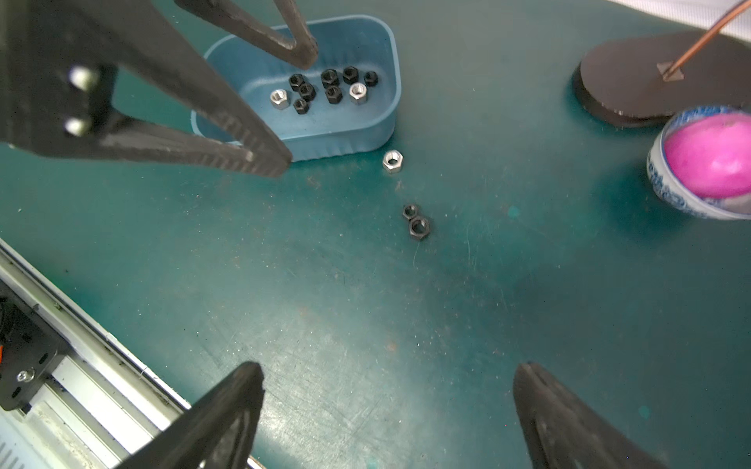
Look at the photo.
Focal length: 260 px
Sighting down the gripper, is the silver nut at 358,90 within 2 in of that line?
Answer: Nope
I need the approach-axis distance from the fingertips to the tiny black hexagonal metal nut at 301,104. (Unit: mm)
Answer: 354 mm
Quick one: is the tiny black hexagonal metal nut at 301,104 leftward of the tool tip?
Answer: Yep
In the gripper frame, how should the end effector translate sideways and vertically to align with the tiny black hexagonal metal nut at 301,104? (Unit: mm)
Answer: Left: 120 mm; up: 69 mm
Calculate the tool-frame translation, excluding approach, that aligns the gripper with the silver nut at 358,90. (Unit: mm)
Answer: Left: 37 mm; up: 86 mm
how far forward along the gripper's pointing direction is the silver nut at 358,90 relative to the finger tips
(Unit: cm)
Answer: 36.5 cm
